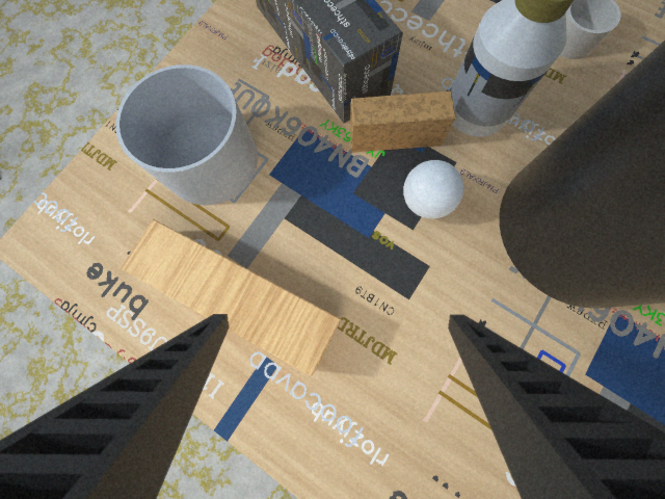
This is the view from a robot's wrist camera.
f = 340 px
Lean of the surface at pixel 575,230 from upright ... 0°
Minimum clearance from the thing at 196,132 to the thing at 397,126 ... 79 mm
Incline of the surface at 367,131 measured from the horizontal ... 90°
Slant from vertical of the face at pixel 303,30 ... 0°
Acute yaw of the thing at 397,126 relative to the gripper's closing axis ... 4°
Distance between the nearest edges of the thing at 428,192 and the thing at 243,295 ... 95 mm
